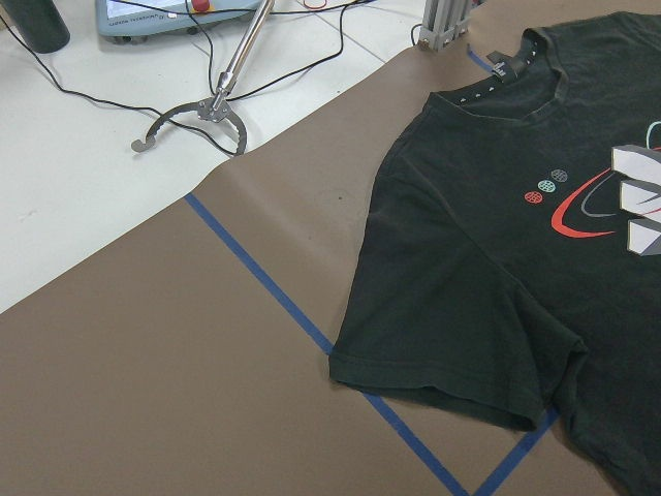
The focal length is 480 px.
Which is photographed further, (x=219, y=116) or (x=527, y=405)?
(x=219, y=116)

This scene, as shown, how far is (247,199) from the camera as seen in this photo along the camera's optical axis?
1.690 feet

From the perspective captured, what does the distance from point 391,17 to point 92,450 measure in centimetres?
78.2

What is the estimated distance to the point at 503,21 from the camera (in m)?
0.66

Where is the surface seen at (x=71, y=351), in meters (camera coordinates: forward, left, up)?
(0.436, 0.235, -0.092)

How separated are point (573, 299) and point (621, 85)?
319mm

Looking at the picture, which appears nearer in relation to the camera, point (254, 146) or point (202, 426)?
point (202, 426)

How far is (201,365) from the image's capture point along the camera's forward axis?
16.87 inches

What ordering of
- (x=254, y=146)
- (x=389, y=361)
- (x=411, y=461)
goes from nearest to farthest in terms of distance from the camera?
(x=411, y=461) → (x=389, y=361) → (x=254, y=146)

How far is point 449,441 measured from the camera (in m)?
0.39

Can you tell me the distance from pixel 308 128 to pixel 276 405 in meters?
0.32

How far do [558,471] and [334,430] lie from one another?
0.18m

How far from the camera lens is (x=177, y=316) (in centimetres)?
45.1

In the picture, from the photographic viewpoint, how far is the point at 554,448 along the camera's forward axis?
15.37 inches

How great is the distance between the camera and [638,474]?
14.71 inches

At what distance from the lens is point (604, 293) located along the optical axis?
454mm

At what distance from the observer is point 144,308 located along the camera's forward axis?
1.495ft

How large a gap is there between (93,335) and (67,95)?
480 mm

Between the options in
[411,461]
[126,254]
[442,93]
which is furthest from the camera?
[442,93]

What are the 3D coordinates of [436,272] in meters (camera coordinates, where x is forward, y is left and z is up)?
(0.469, -0.103, -0.021)

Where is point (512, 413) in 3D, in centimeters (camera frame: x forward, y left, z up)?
(40.4, -15.3, -13.7)

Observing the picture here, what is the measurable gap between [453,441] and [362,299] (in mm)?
146

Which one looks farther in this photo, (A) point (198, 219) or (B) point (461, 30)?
(B) point (461, 30)
